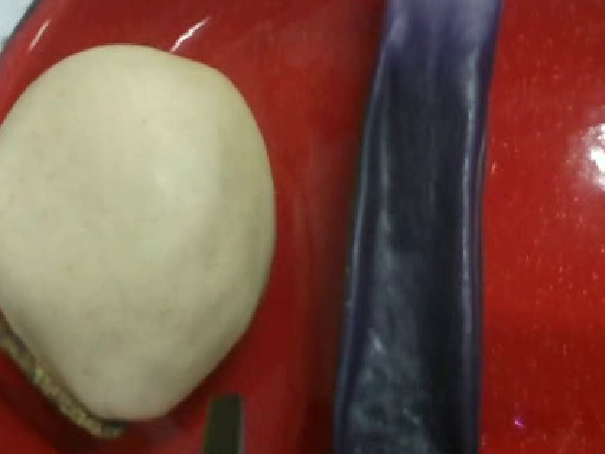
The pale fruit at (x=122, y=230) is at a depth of 190 millimeters.
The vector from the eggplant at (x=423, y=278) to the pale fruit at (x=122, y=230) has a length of 77 millimeters.
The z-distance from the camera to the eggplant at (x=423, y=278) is 220 millimeters.
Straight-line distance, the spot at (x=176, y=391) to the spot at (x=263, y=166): 59 millimeters.
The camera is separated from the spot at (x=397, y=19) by 237 millimeters.
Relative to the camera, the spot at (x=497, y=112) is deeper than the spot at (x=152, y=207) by 53 millimeters.
